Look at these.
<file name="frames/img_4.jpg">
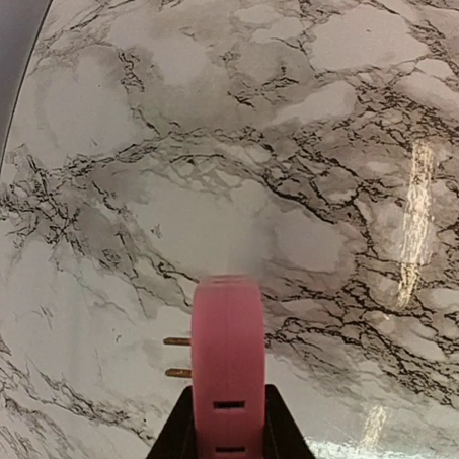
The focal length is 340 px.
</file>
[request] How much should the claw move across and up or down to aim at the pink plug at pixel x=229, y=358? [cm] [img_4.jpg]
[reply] 0.0cm left; 3.1cm up
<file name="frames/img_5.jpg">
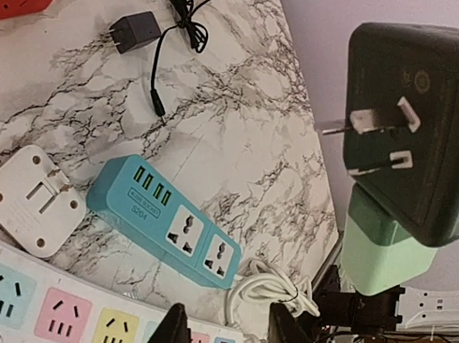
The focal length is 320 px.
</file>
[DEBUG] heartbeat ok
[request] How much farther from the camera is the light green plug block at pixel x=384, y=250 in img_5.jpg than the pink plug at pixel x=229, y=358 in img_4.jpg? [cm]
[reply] 2.7cm
